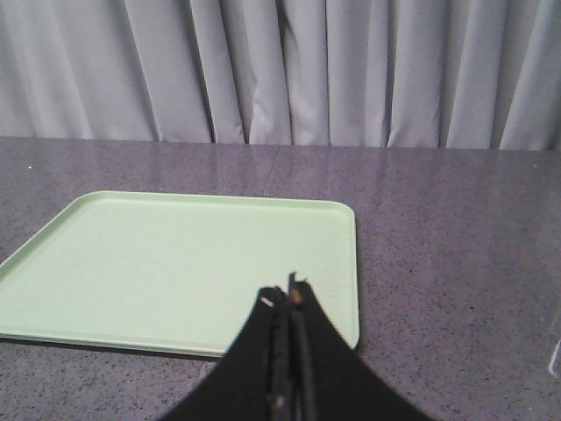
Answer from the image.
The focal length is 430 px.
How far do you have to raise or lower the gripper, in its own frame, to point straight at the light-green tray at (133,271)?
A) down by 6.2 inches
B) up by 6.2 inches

A

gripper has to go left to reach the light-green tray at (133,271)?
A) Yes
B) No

A

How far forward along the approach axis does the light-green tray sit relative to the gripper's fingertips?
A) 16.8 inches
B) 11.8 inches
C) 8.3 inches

B

